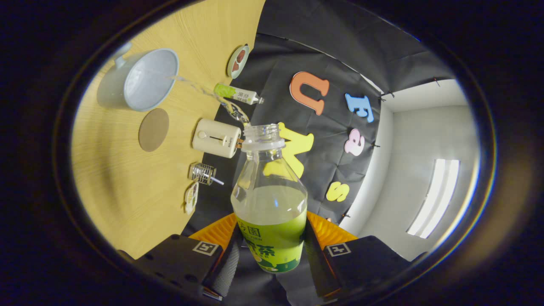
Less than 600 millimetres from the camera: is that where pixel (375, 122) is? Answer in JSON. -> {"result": false}
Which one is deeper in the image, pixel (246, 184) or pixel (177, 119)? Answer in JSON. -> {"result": "pixel (177, 119)"}
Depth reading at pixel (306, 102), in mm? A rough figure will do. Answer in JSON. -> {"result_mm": 811}
